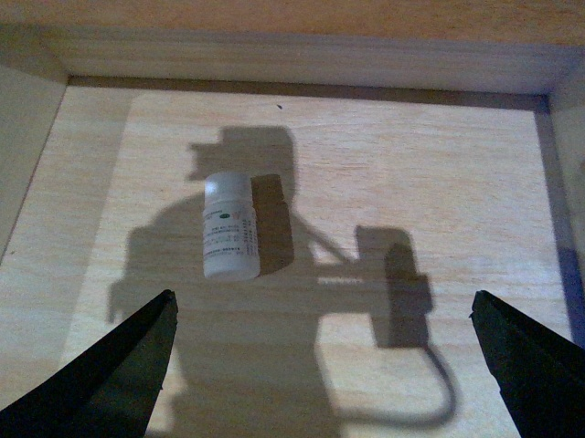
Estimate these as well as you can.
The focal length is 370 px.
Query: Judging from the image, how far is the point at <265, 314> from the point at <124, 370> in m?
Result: approx. 0.130 m
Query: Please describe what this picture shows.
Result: The picture shows a small white bottle with a printed label lying in a pale wooden drawer or box, with shadows across the base and two dark gripper fingers at the lower edges.
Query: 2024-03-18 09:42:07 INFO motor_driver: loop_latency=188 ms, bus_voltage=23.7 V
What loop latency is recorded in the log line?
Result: 188 ms
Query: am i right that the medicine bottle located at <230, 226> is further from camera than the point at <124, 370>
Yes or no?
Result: yes
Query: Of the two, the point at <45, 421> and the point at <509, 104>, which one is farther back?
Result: the point at <509, 104>
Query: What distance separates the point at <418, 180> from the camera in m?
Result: approx. 0.226 m
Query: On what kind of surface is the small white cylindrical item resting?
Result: It is resting on a light-coloured wooden surface.
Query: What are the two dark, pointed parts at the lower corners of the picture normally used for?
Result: They are normally used for grasping and holding objects.
